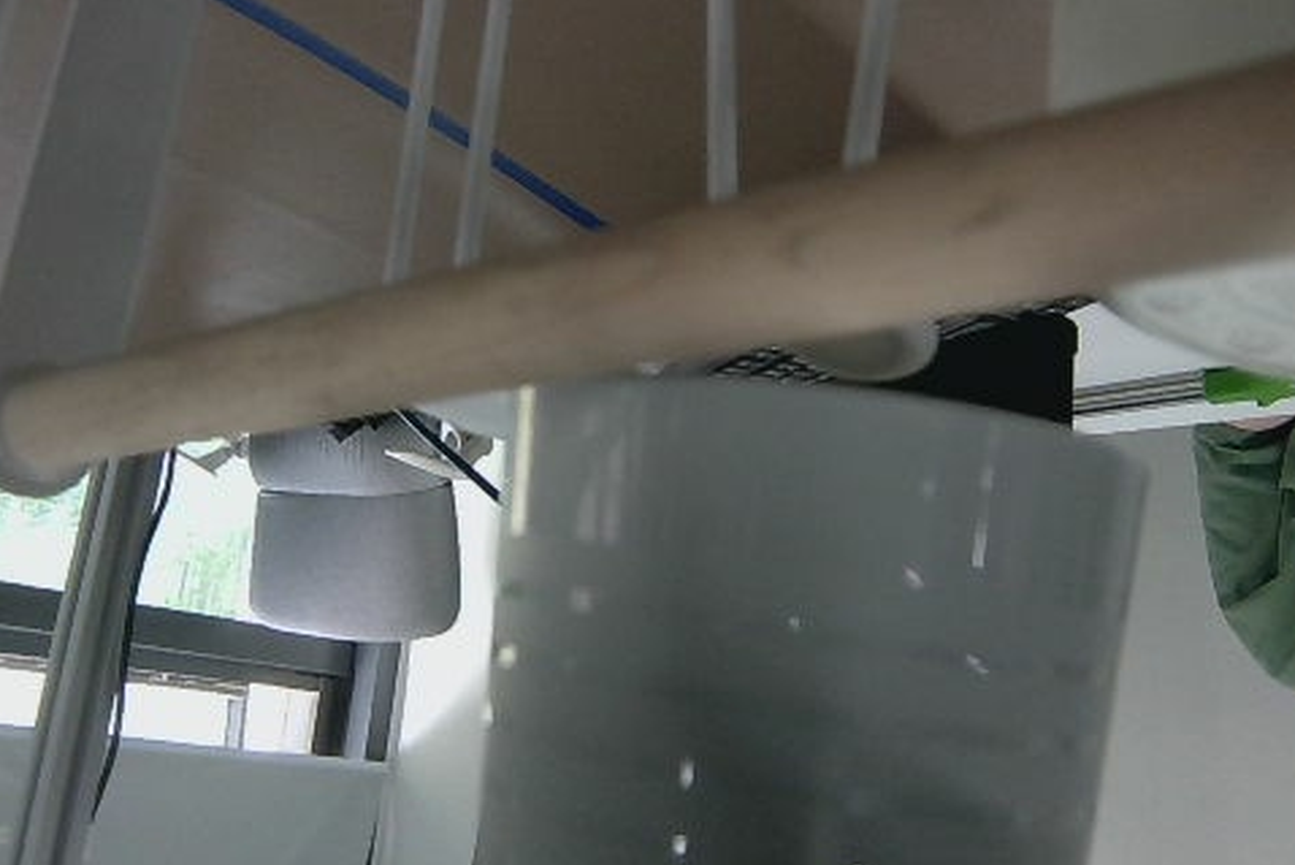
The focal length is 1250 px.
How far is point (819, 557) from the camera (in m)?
0.10
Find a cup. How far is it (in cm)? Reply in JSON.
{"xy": [808, 635], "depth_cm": 10.5}
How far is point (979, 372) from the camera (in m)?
0.51
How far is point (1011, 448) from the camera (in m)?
0.11
